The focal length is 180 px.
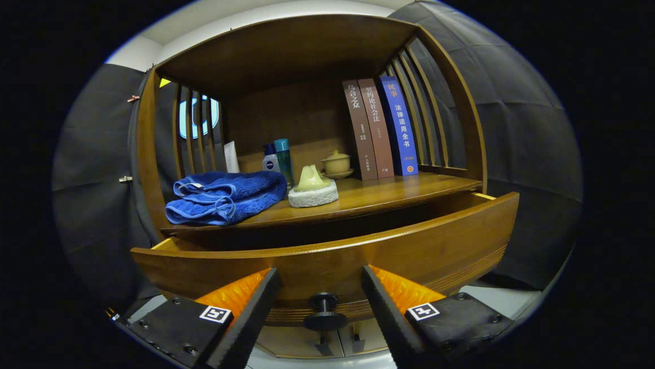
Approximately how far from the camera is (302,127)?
527 millimetres

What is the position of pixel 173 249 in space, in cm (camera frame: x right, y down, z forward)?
(-25.3, 11.7, 20.2)

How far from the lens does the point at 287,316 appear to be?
0.127 meters

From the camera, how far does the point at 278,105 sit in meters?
0.511

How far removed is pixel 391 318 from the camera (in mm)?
63

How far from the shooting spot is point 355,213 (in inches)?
8.23

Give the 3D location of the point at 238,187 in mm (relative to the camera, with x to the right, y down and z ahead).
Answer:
(-123, 4, 234)

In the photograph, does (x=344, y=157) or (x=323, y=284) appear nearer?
(x=323, y=284)

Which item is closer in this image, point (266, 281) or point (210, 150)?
point (266, 281)

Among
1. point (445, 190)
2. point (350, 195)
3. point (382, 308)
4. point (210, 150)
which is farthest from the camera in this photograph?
point (210, 150)

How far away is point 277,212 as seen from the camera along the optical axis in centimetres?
24.4

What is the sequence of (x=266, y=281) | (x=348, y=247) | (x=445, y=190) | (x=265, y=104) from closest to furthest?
(x=266, y=281), (x=348, y=247), (x=445, y=190), (x=265, y=104)

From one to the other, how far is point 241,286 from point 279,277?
0.128 feet

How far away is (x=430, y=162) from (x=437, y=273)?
300 mm

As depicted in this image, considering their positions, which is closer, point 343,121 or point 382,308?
point 382,308

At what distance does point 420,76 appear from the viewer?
0.286 metres

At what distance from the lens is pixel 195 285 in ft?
0.413

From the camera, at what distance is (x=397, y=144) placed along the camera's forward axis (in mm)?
365

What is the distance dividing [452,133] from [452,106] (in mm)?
151

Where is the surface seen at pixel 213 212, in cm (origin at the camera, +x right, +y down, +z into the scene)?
(-14.8, 3.9, 20.4)

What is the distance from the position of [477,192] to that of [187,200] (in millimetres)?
461

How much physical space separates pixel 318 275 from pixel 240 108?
60.1cm

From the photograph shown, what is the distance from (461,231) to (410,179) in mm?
204
